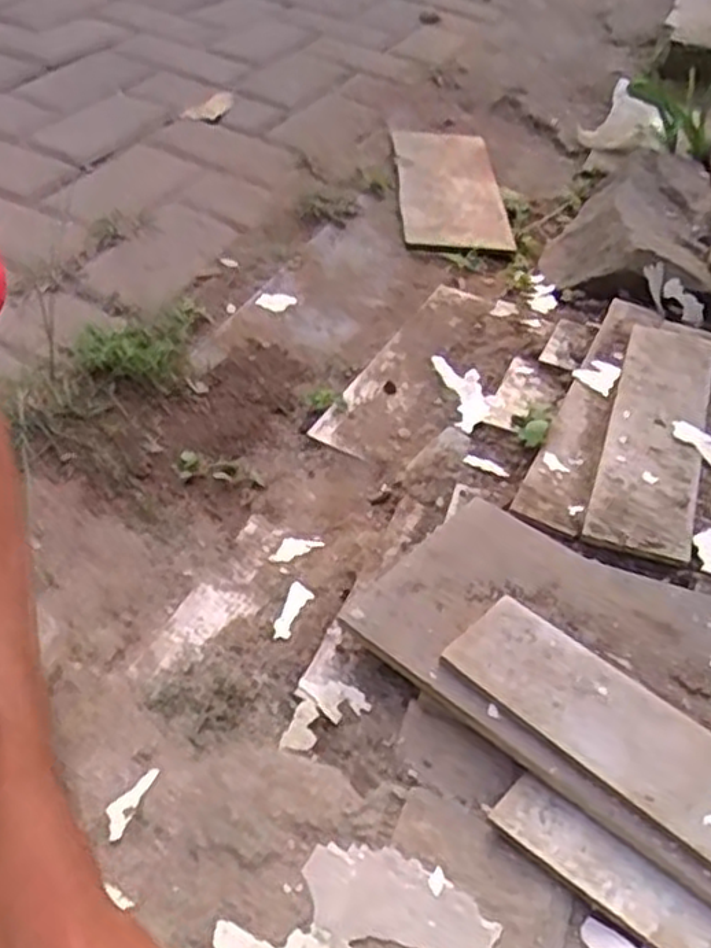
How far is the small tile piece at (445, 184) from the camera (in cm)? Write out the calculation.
Edge pixels: (390, 132), (516, 250)
Real size ≈ 21.9 cm
Size in pixels = sqrt((516 - 390)^2 + (250 - 132)^2) = 173 px
Focal length ≈ 900 px
Distance = focal length * real size / size in pixels = 900 * 21.9 / 173 = 113.9 cm
